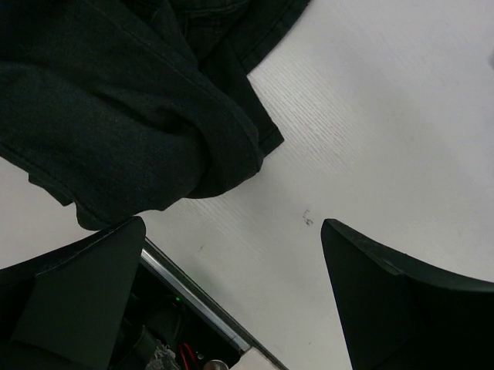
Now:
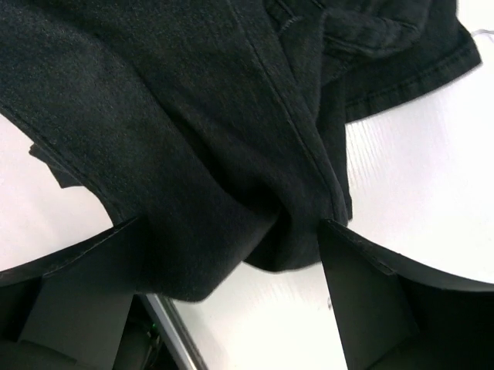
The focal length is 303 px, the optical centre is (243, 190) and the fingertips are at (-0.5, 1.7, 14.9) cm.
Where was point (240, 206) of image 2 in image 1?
[167, 135]
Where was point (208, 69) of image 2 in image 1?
[113, 62]
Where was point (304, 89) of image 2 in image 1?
[176, 46]
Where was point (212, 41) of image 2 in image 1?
[106, 42]
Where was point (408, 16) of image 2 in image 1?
out of view
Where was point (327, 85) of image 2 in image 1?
[214, 49]
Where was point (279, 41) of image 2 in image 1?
[147, 23]
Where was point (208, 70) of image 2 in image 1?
[113, 62]
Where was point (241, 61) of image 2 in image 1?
[128, 46]
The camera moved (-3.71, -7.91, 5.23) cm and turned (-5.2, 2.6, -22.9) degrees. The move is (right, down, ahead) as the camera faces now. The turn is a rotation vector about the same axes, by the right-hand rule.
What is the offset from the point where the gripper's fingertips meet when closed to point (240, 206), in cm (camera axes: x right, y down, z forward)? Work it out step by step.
Match in image 1: (167, 135)
Lens distortion: small
Corrected for the turn = (167, 135) rotated by (5.2, -2.6, 22.9) degrees = (185, 77)
Parallax in y = 77 - 206 = -129 px
Pixels from centre = 77 - 190 = -113 px
Depth = (focal length × move down - pixels from centre × move ahead) / parallax = (303 × (-7.91) - (-113) × 5.23) / (-129) = (-2396.73 - (-590.99)) / (-129) = -1805.74 / (-129) = 14.0 cm
Right of the camera = (x - centre x) × depth / focal length = (240 - 243) × 14.0 / 303 = -0.1 cm
Down from the camera = (y - centre y) × depth / focal length = (206 - 190) × 14.0 / 303 = 0.7 cm
Offset = (right, down, depth) - fingertips = (-0.1, 0.7, 14.0) - (-0.5, 1.7, 14.9) = (0.4, -1.0, -0.9) cm
If I closed now, would that point be between the fingertips? maybe
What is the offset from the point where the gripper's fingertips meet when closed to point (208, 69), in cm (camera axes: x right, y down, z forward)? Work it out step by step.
Match in image 1: (113, 62)
Lens distortion: small
Corrected for the turn = (113, 62) rotated by (5.2, -2.6, 22.9) degrees = (160, -21)
Parallax in y = -21 - 69 = -90 px
Pixels from centre = -21 - 190 = -211 px
Depth = (focal length × move down - pixels from centre × move ahead) / parallax = (303 × (-7.91) - (-211) × 5.23) / (-90) = (-2396.73 - (-1103.53)) / (-90) = -1293.2 / (-90) = 14.4 cm
Right of the camera = (x - centre x) × depth / focal length = (208 - 243) × 14.4 / 303 = -1.7 cm
Down from the camera = (y - centre y) × depth / focal length = (69 - 190) × 14.4 / 303 = -5.8 cm
Offset = (right, down, depth) - fingertips = (-1.7, -5.8, 14.4) - (-0.5, 1.7, 14.9) = (-1.2, -7.5, -0.5) cm
If I closed now, would that point be between the fingertips? no
